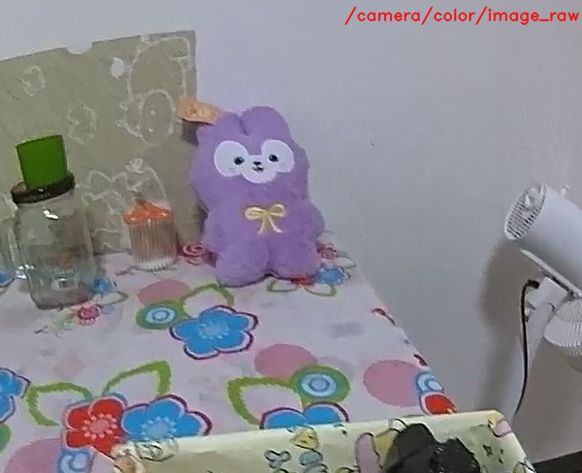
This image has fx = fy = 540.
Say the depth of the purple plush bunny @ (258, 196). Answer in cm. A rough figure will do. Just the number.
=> 59
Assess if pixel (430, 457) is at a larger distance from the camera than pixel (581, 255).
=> no
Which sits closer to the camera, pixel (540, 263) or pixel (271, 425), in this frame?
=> pixel (271, 425)
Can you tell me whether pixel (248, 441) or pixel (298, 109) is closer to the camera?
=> pixel (248, 441)
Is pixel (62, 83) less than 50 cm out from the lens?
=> no
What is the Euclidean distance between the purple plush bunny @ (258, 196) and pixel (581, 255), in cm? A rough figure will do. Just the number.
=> 43
